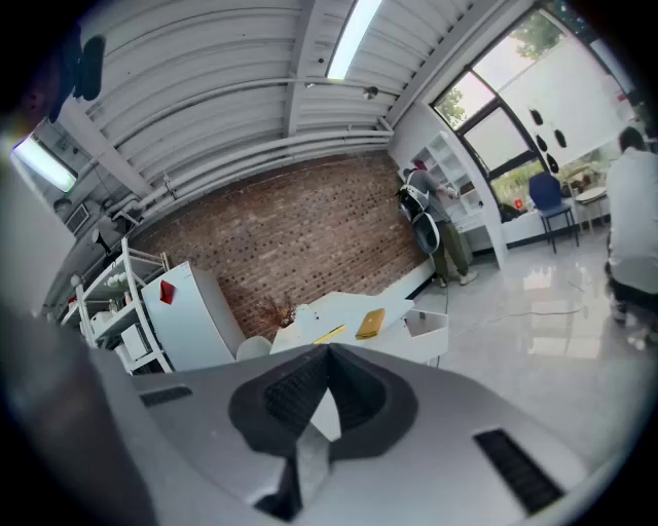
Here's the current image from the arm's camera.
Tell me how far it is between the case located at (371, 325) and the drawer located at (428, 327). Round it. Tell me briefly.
About 0.4 m apart.

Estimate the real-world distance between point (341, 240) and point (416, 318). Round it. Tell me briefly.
Best guess: 1.4 m.

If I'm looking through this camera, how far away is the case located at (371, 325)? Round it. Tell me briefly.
About 0.5 m from the camera.

